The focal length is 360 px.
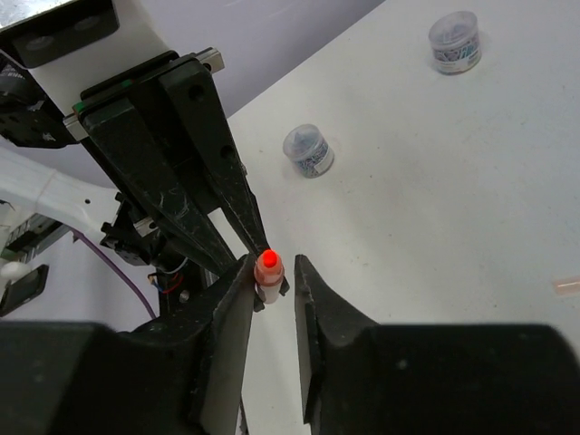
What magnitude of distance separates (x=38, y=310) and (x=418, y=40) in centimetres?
91.1

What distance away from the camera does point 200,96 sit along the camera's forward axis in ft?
0.538

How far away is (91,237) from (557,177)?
1.790ft

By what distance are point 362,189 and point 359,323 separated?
406 mm

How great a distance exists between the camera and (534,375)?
32 mm

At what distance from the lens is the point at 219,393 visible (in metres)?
0.086

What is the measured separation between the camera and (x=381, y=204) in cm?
44.7

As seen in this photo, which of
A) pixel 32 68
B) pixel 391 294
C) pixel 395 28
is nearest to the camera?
pixel 32 68

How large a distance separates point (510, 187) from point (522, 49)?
0.207 metres

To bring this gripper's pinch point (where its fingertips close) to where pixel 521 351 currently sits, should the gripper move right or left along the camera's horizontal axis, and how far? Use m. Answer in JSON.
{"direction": "right", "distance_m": 0.028}

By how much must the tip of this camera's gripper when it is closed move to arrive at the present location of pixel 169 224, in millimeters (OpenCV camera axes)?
(-54, -16, 28)

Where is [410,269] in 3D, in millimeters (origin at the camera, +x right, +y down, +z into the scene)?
(132, 51, 388)

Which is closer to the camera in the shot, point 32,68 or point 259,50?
point 32,68

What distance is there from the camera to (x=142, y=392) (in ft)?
0.159

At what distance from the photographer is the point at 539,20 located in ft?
1.498

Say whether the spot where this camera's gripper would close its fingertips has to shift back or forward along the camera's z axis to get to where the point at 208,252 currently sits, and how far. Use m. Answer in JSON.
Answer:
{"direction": "forward", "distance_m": 0.030}

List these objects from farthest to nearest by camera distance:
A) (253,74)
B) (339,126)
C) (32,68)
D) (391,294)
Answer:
(253,74)
(339,126)
(391,294)
(32,68)

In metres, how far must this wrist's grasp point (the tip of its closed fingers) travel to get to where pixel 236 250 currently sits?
0.392

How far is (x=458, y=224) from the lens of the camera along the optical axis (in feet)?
1.264

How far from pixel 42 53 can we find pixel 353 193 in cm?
38.5

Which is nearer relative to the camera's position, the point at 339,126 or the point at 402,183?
the point at 402,183

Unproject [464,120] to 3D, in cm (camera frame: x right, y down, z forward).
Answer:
(21.9, -12.8, 44.2)

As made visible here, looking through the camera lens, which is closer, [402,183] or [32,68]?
[32,68]

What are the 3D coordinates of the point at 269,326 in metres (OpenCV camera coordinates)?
(-0.026, 0.130, 0.445)

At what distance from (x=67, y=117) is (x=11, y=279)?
3.064ft

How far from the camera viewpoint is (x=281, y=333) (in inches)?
17.03

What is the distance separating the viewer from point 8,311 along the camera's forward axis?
81.4 centimetres
